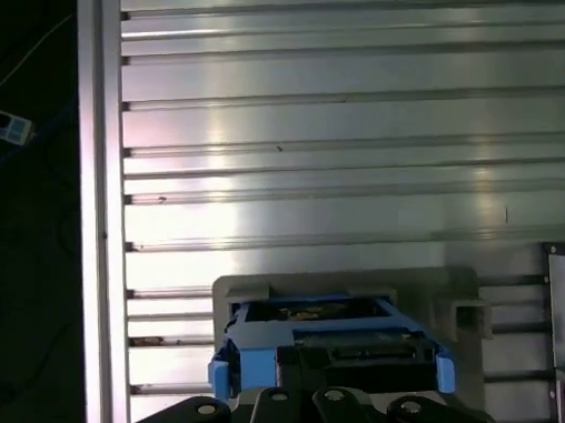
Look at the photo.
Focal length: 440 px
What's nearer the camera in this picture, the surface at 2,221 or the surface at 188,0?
the surface at 188,0

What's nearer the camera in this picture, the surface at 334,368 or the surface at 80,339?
the surface at 334,368

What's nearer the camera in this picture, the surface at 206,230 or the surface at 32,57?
the surface at 206,230

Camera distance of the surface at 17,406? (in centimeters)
118.9 centimeters

